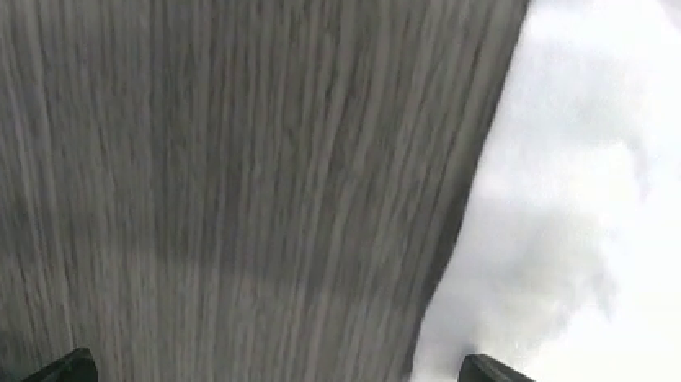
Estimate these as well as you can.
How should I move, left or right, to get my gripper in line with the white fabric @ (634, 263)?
right
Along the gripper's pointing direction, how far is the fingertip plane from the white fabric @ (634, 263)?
Roughly 0.2 in.
